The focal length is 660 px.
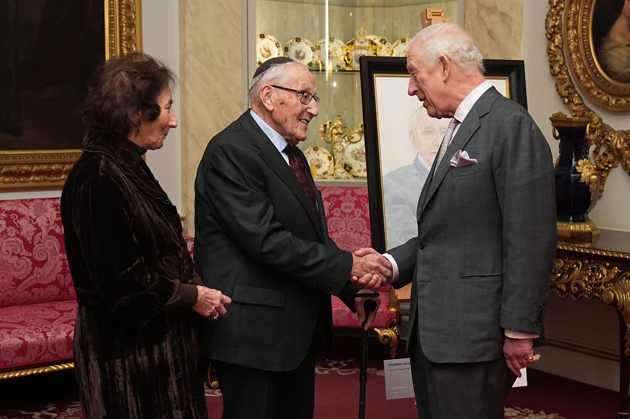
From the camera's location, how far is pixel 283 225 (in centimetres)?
232

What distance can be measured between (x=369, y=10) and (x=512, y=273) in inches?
160

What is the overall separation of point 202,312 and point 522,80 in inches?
89.7

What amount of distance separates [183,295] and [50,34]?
318 centimetres

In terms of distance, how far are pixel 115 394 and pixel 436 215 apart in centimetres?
116

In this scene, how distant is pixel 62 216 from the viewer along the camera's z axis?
2.12m

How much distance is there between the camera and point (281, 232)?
2238 millimetres

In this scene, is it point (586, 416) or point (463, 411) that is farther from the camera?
point (586, 416)

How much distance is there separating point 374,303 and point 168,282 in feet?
2.82

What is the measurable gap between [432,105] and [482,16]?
10.0 ft

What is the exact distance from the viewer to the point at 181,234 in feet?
7.51

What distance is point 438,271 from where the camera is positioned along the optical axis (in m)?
2.08

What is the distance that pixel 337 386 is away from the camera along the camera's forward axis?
4297 millimetres

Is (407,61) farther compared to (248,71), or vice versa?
(248,71)

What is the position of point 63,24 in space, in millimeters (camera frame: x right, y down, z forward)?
(-1750, -1286, 4605)

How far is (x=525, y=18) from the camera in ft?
15.8

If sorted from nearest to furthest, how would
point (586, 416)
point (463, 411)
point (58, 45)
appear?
point (463, 411)
point (586, 416)
point (58, 45)

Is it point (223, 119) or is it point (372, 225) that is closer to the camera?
point (372, 225)

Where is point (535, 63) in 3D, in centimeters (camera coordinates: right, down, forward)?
(159, -105, 475)

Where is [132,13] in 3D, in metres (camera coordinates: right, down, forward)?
(-1.33, -1.43, 4.81)

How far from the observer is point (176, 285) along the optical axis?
6.97 feet

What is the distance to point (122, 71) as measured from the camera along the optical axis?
2.16 metres

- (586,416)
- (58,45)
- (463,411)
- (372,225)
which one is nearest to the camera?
(463,411)
